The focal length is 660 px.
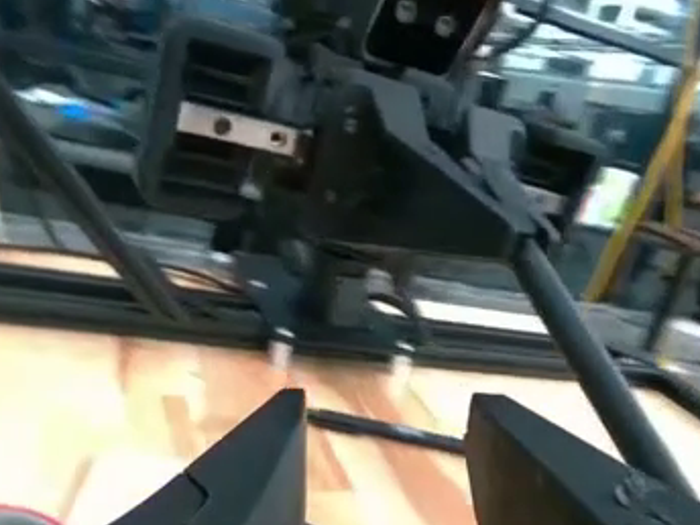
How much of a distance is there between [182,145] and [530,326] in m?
0.620

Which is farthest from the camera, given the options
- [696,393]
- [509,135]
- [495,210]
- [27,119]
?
[696,393]

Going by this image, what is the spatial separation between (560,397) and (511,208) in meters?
0.453

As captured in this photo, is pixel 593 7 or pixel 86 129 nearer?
pixel 86 129

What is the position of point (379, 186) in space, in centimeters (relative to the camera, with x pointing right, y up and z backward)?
(1.0, 2.5, -22.1)

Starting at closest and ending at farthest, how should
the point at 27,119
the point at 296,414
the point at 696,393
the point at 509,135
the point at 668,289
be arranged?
the point at 296,414 → the point at 509,135 → the point at 27,119 → the point at 696,393 → the point at 668,289

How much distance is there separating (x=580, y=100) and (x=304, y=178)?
3.953m

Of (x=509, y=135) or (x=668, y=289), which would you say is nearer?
(x=509, y=135)

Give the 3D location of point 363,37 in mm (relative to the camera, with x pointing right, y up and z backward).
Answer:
(5, 82, -246)

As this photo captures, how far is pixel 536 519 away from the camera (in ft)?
0.251

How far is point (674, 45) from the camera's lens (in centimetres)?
372.9

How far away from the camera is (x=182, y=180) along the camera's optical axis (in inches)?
8.35

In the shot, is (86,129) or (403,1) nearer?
(403,1)

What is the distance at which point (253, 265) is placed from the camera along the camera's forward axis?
654 millimetres

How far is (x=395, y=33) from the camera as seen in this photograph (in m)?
0.247

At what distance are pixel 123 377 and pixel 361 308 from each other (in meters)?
0.216

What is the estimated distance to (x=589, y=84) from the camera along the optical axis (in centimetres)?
381.8

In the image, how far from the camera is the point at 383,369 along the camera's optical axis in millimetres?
557

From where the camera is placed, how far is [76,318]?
475 mm

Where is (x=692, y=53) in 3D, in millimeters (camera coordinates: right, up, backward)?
(1872, 1137, -3707)

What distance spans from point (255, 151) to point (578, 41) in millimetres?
3972

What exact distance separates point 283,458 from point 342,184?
0.154 meters

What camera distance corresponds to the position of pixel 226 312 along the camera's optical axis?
20.98 inches
